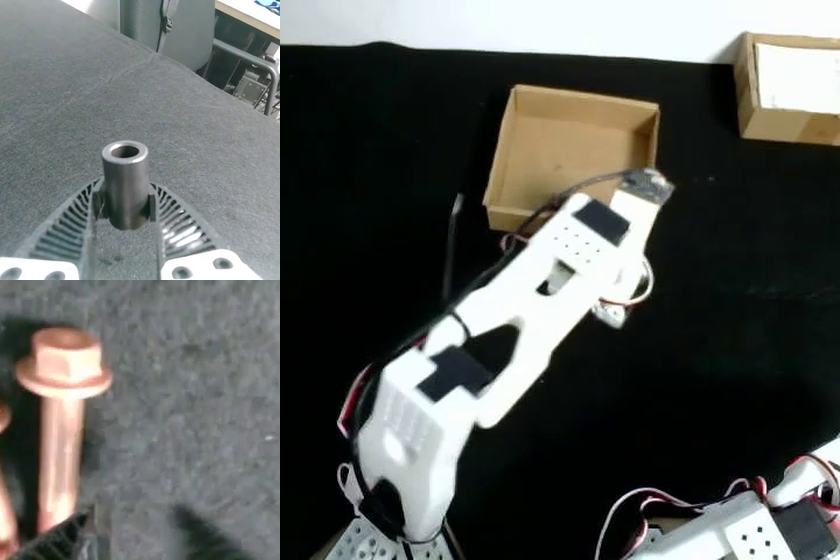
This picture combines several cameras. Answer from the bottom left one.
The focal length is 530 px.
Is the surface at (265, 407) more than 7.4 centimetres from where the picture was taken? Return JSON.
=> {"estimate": true}
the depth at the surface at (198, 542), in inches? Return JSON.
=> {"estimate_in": 4.4}
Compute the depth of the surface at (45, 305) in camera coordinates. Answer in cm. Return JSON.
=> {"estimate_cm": 12.3}
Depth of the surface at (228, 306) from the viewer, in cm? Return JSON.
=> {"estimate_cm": 12.2}
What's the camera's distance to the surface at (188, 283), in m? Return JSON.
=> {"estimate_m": 0.120}
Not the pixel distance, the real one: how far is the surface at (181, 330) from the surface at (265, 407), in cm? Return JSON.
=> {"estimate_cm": 2.9}
